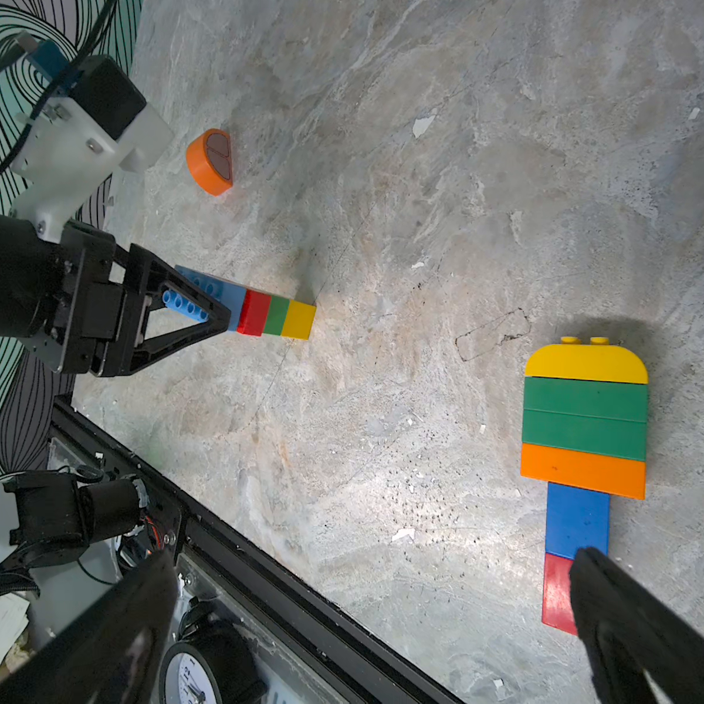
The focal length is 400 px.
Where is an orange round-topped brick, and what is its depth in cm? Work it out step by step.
Position in the image: (208, 152)
Edge pixels: (188, 164), (231, 161)
Span in the image = sqrt((231 - 188)**2 + (164 - 161)**2) = 43 px
Real span ~ 4.8 cm
Distance from the camera = focal length * real span / span in the image = 400 * 4.8 / 43 = 44.7 cm
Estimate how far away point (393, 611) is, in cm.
31.8
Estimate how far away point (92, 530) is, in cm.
44.4
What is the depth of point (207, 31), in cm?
52.3
